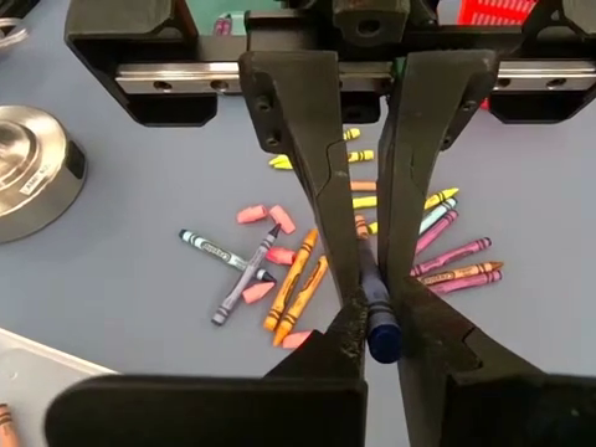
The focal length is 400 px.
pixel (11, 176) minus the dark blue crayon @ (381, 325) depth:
25.1cm
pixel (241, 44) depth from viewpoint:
14.4cm
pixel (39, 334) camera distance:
31.3cm
